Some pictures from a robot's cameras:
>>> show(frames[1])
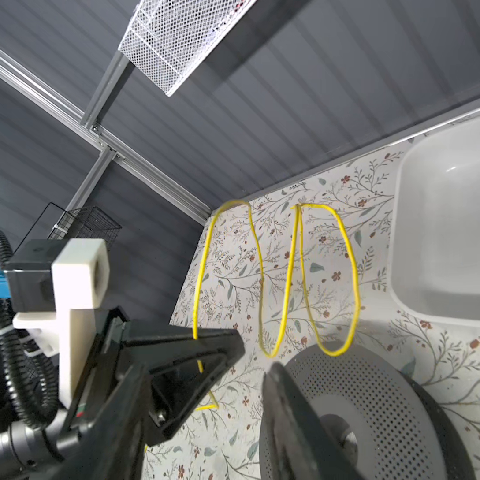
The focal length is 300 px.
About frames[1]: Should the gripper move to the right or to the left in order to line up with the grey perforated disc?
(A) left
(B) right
B
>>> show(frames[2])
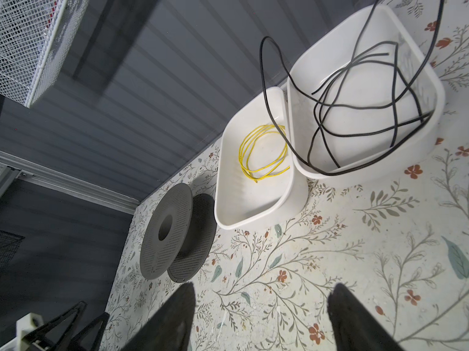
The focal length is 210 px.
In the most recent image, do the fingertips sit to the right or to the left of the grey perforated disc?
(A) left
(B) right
B
